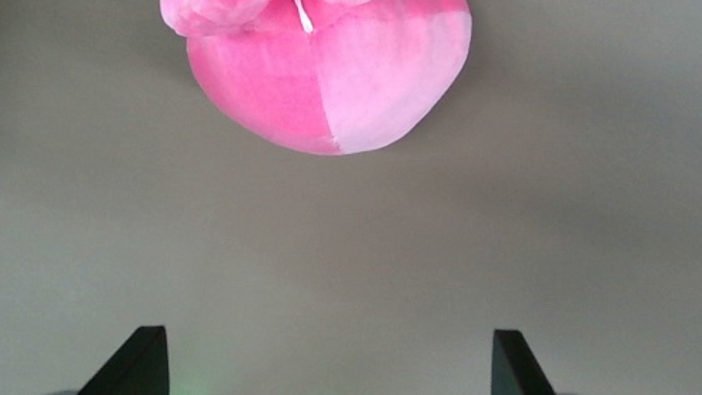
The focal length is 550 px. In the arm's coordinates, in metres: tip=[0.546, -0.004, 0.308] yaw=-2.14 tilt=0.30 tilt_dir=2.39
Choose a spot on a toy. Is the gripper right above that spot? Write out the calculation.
Toy: pixel (323, 26)
Spot straight below the gripper: (367, 120)
Offset right in the image ≈ -0.020 m
Offset up in the image ≈ 0.062 m
Image right, in the arm's axes = (cos(yaw), sin(yaw)) = (cos(-2.14), sin(-2.14)) = (-0.539, -0.842)
Image up, in the arm's axes = (-sin(yaw), cos(yaw)) = (0.842, -0.539)
Move = offset right × image right + offset up × image up = -0.020 × (-0.539, -0.842) + 0.062 × (0.842, -0.539) = (0.063, -0.017) m
Goal = tip + move = (0.546, -0.004) + (0.063, -0.017) = (0.609, -0.021) m
Distance to move = √(0.063² + (-0.017)²) = 0.065 m
Lined up (within 0.02 m)? 0.065 ≥ 0.02, so no
